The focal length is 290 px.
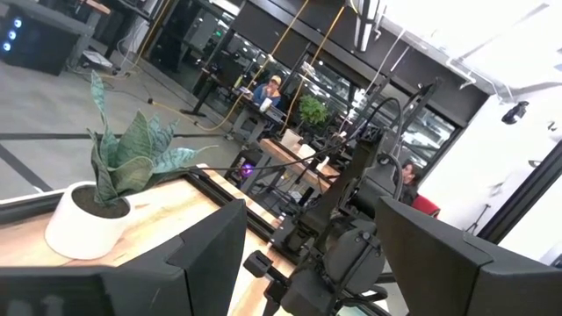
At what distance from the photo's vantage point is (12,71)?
2523 millimetres

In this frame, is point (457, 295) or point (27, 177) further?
point (27, 177)

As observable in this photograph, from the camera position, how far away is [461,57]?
13.099 ft

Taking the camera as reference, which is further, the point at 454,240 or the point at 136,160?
the point at 136,160

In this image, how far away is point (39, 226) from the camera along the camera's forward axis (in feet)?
1.361

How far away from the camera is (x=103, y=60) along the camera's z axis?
12.260ft

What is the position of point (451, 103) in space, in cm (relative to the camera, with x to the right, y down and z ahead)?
(252.4, -86.7, 424.5)

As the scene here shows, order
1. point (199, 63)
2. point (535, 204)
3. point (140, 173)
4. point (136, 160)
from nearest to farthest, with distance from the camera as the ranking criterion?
point (136, 160) → point (140, 173) → point (535, 204) → point (199, 63)

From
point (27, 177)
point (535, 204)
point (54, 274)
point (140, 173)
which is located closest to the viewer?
point (54, 274)

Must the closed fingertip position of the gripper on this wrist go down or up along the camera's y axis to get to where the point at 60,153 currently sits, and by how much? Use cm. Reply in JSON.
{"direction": "up", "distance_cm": 7.2}

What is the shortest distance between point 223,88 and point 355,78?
6.619 feet

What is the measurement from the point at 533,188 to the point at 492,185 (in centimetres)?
397.5

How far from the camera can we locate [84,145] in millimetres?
2222

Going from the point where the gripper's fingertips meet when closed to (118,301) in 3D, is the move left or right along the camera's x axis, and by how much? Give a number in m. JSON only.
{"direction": "left", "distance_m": 0.033}

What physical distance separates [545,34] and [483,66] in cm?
95.3

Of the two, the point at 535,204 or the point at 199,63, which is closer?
the point at 535,204

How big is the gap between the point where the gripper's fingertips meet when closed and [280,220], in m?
0.816

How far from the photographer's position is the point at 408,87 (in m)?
4.297

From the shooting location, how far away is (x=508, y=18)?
302.2 cm

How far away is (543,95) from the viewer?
359.4 cm

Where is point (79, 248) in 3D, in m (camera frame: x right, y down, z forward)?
(-0.293, 0.126, 0.403)

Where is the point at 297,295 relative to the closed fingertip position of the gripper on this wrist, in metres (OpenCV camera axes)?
(0.005, 0.138, 0.221)

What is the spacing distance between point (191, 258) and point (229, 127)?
4.589m

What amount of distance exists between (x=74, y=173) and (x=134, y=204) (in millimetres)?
1680

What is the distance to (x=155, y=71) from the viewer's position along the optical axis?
4737 mm

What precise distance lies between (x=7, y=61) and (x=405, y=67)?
4692 mm

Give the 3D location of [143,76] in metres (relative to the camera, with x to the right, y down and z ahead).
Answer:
(-2.301, -1.377, 4.633)
